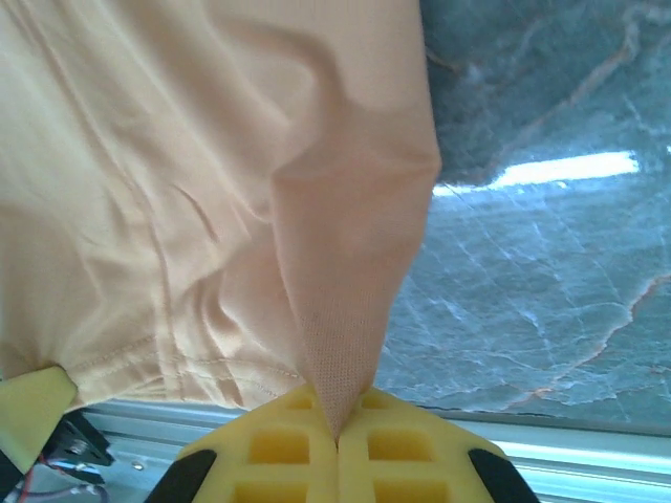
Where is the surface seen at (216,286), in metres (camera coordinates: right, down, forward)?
(-0.049, 0.015, 0.164)

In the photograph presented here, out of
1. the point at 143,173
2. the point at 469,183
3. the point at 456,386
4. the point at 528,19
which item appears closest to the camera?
the point at 528,19

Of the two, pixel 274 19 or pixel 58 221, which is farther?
pixel 58 221

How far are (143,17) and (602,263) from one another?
15.5cm

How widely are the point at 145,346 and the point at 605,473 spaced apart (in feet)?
0.700

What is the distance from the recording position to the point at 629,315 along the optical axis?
0.129 metres

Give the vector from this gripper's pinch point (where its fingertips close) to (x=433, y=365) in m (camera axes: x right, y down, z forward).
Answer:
(0.038, 0.013, 0.076)

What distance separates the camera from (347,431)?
0.068 meters

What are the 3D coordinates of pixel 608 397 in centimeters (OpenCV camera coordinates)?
(10.0, 5.6, 15.1)

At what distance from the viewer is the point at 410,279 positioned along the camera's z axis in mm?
148

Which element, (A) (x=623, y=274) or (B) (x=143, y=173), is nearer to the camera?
(A) (x=623, y=274)

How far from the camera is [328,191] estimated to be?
0.383 feet

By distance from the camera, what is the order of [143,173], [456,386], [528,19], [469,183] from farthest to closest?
[456,386] > [143,173] > [469,183] > [528,19]

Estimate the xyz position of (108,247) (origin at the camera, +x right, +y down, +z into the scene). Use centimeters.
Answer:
(-10.0, 0.0, 17.6)

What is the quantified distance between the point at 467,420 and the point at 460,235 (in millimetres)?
97

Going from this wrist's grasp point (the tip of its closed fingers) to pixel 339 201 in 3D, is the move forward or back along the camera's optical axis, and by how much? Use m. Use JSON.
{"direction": "forward", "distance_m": 0.023}

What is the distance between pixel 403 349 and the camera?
170mm

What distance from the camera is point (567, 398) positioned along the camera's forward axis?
158 millimetres

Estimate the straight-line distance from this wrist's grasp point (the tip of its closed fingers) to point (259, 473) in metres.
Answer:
0.038

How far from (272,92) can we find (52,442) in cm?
40.0

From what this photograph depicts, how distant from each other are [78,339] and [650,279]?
23.3 centimetres

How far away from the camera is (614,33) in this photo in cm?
9.1

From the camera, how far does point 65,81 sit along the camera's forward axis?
14.0 cm

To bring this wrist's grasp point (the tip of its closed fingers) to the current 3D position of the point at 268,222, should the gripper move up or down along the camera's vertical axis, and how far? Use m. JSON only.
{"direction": "up", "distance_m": 0.044}

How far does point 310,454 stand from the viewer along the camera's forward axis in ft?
0.208

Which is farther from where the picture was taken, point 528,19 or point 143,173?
point 143,173

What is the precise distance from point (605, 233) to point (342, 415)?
9.4 centimetres
